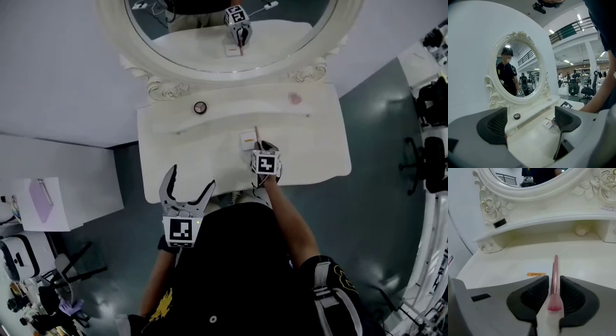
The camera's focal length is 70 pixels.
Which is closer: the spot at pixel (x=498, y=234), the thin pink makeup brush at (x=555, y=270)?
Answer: The thin pink makeup brush at (x=555, y=270).
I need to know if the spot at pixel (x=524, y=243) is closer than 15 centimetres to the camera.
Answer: No.
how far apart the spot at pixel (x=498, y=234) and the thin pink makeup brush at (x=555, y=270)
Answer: Approx. 26.6 centimetres.
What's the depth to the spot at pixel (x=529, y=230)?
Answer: Approx. 30.9 centimetres.
